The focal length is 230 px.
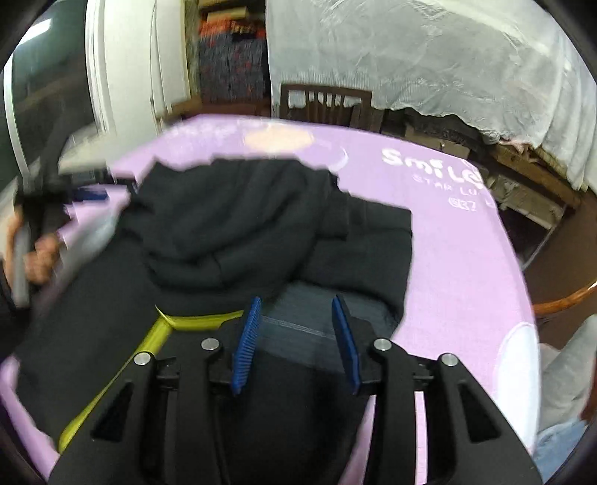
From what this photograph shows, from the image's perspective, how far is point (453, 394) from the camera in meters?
0.047

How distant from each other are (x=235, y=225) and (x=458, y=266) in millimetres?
253

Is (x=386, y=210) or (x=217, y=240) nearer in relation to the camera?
(x=217, y=240)

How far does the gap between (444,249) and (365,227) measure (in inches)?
4.57

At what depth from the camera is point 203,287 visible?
16.8 cm

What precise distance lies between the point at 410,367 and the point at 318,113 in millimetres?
1010

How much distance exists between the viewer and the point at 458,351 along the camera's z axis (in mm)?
154

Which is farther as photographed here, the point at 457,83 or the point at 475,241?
the point at 457,83

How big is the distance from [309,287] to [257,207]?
0.083m

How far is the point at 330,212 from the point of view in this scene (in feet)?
0.795

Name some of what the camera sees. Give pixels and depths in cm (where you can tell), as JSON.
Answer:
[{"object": "lilac cloth", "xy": [458, 261], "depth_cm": 23.2}, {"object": "wooden chair", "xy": [324, 101], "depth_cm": 79.1}, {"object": "white sheet", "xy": [428, 56]}]

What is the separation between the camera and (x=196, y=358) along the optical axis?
6.6cm

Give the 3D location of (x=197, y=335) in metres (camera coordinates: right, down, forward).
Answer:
(-0.077, 0.072, 0.161)

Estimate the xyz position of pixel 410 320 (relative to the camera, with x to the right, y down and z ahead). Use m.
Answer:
(0.104, 0.068, 0.182)

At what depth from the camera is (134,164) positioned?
424 millimetres

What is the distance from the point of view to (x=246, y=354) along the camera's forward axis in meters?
0.082

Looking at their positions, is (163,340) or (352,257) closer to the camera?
(163,340)

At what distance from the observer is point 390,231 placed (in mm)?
232
